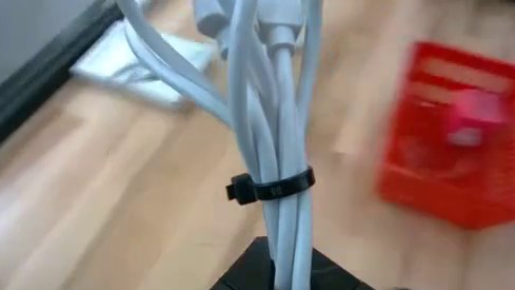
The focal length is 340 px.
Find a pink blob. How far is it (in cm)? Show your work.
Pixel: (478, 105)
Opposite edges: (476, 90), (476, 146)
Apparent size = 146 - 90 = 56 px
Actual size ~ 4.8 cm
Distance = focal length * actual size / apparent size = 340 * 4.8 / 56 = 29.1 cm
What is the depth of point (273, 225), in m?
0.080
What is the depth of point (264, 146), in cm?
7.8
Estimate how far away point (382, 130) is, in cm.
32.2
